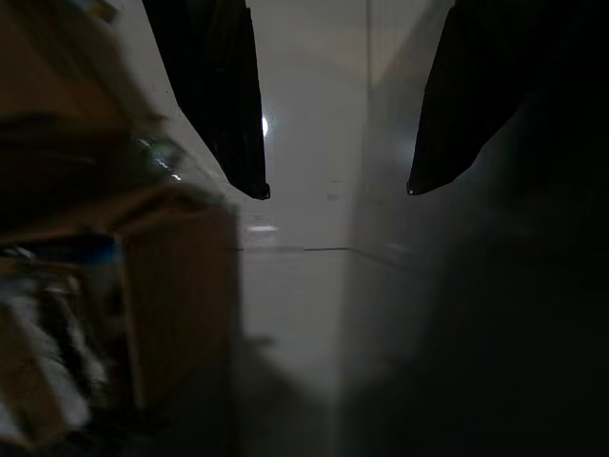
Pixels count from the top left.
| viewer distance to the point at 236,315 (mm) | 801 |
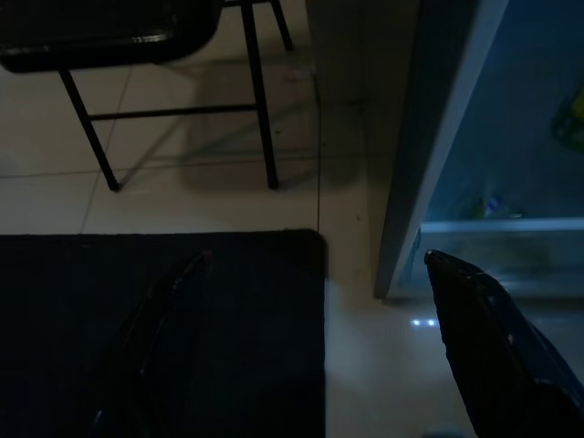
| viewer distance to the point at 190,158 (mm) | 801 |
